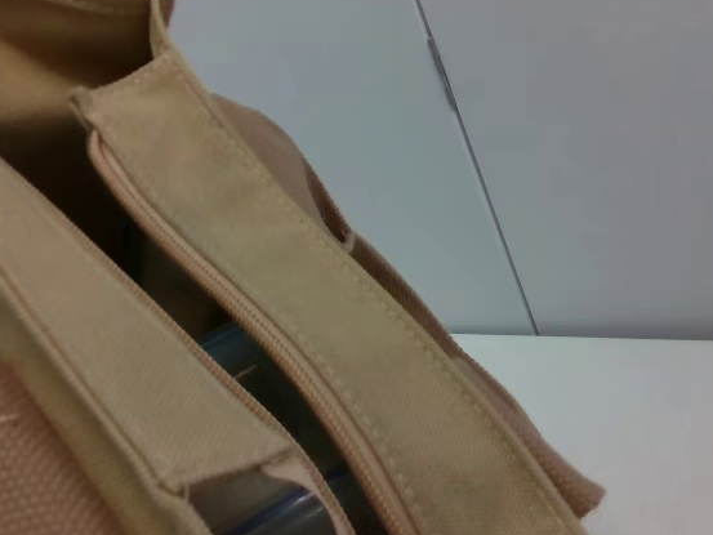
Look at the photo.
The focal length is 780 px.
- the spot at [607, 418] depth estimate: 42.5 cm.
- distance camera to the spot at [555, 169]: 47.0 cm.
- the spot at [690, 19] camera depth: 37.9 cm.
- proximity winner the spot at [712, 326] vs the spot at [329, 32]: The spot at [712, 326].
